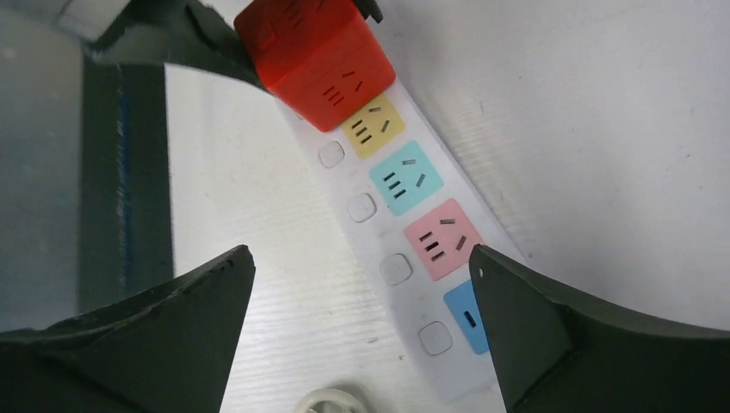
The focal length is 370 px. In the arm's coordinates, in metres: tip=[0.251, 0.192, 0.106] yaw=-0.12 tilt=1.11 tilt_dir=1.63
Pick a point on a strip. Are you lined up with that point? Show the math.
Strip: at (387, 216)
Where the gripper would land if lowered vertically: (404, 262)
Error right in the picture ≈ -0.008 m
Error up in the picture ≈ 0.026 m
Picture right, in the arm's axes = (cos(yaw), sin(yaw)) = (cos(-0.12), sin(-0.12)) = (0.993, -0.120)
Picture up, in the arm's axes = (-sin(yaw), cos(yaw)) = (0.120, 0.993)
Move = error right × picture right + error up × picture up = -0.008 × (0.993, -0.120) + 0.026 × (0.120, 0.993) = (-0.005, 0.027) m
New position = tip + move = (0.251, 0.192) + (-0.005, 0.027) = (0.246, 0.219) m
Length of the move = √((-0.005)² + 0.027²) = 0.027 m
Lined up (within 0.02 m)? 0.027 ≥ 0.02, so no
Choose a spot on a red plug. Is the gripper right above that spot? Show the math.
Red plug: at (314, 56)
Where the gripper would land if lowered vertically: (404, 262)
Error right in the picture ≈ -0.026 m
Error up in the picture ≈ 0.097 m
Picture right, in the arm's axes = (cos(yaw), sin(yaw)) = (cos(-0.12), sin(-0.12)) = (0.993, -0.120)
Picture up, in the arm's axes = (-sin(yaw), cos(yaw)) = (0.120, 0.993)
Move = error right × picture right + error up × picture up = -0.026 × (0.993, -0.120) + 0.097 × (0.120, 0.993) = (-0.014, 0.099) m
New position = tip + move = (0.251, 0.192) + (-0.014, 0.099) = (0.237, 0.291) m
Length of the move = √((-0.014)² + 0.099²) = 0.100 m
Lined up (within 0.02 m)? 0.100 ≥ 0.02, so no
